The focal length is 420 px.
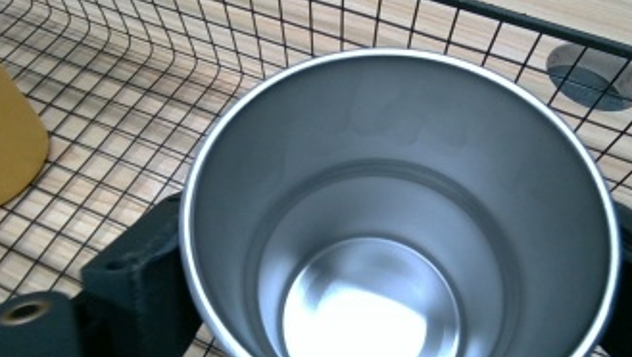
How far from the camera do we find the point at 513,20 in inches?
4.88

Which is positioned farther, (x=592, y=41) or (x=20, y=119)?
(x=20, y=119)

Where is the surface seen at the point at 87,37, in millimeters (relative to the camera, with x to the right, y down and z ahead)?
(-120, -75, 233)

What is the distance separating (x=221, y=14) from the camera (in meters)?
0.240

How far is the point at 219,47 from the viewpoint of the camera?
0.692 feet

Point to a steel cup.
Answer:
(394, 233)

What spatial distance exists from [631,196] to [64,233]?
0.779 ft

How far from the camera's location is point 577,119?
0.634 feet

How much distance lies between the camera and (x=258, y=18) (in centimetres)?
23.7

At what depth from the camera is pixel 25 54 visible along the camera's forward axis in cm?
22.7

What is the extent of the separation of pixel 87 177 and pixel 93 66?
0.069m

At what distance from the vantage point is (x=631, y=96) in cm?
20.0

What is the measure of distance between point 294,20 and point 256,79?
0.049 meters

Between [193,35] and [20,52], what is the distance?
0.087m

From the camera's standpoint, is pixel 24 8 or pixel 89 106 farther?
pixel 24 8

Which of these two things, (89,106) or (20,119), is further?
(89,106)

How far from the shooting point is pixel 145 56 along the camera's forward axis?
0.224m

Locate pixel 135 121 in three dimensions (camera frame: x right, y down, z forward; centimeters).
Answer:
(-8.3, -2.6, 20.1)
